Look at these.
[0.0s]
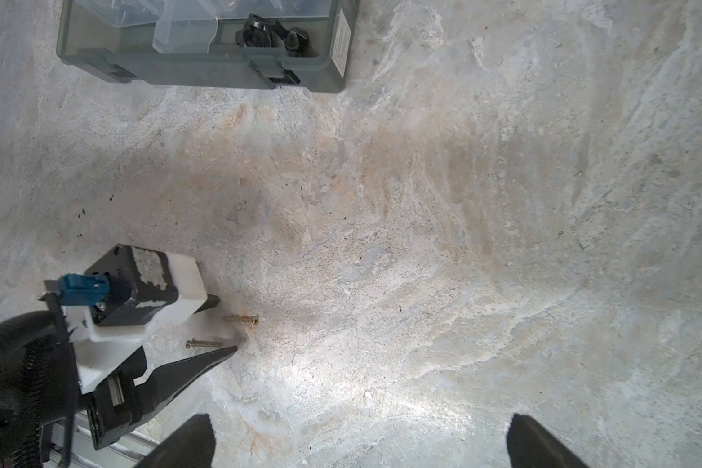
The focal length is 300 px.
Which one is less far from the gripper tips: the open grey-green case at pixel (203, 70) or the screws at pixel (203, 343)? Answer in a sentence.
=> For the open grey-green case at pixel (203, 70) versus the screws at pixel (203, 343), the item nearer the tool tip is the screws.
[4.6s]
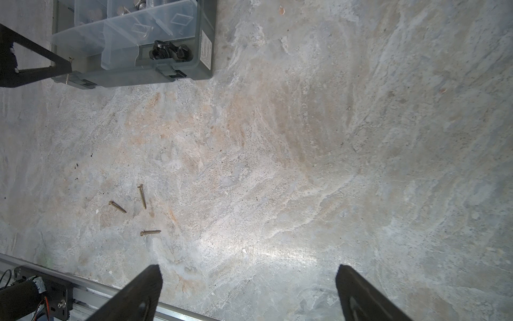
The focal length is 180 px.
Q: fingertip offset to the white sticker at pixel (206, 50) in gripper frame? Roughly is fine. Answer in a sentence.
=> In gripper coordinates, the offset from the fingertips to the white sticker at pixel (206, 50) is 52mm left, 116mm up and 221mm forward.
